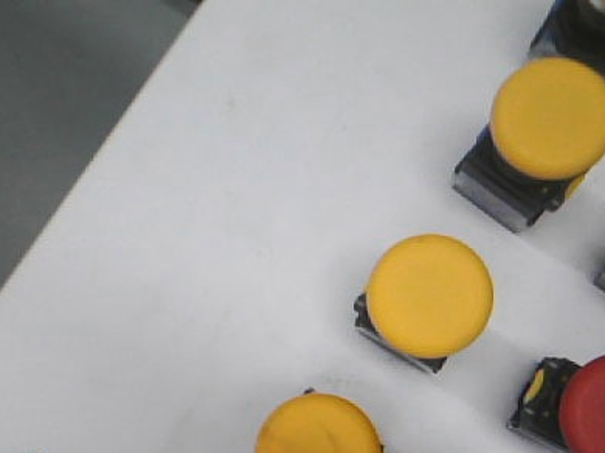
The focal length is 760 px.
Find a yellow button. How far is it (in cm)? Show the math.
Location: (554, 117)
Edges: (526, 174), (581, 64)
Size in pixels = √((581 - 526)² + (174 - 64)²) = 123 px
Actual size ≈ 3.7 cm
Depth = focal length × actual size / size in pixels = 760 × 3.7 / 123 = 22.9 cm
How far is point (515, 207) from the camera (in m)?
0.276
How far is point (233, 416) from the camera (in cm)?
30.0
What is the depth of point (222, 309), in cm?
30.5
